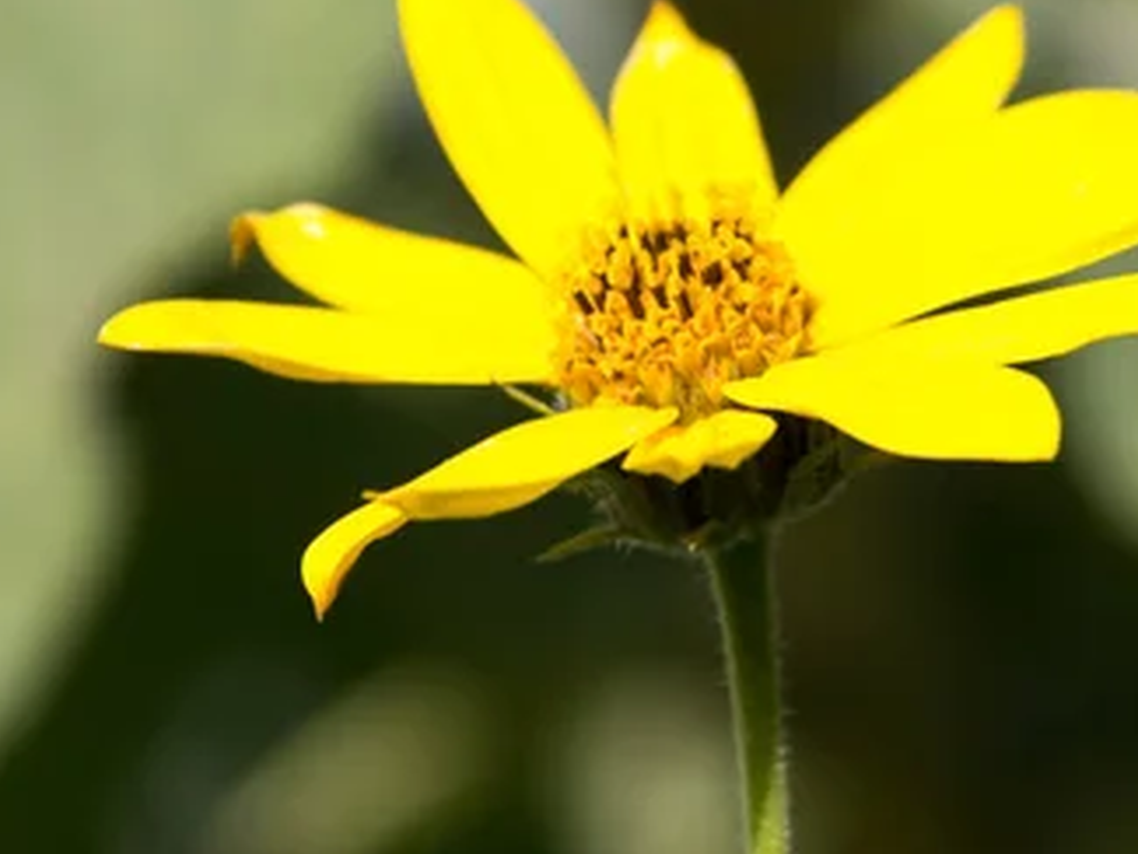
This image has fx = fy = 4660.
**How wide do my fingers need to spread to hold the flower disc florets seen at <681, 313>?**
1.4 cm

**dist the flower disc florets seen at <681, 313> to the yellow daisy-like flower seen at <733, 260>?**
1.0 cm

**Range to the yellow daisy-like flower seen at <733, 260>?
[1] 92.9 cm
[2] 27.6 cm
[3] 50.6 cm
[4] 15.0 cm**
[2] 27.6 cm

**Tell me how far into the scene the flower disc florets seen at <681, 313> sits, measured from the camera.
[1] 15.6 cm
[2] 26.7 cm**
[2] 26.7 cm

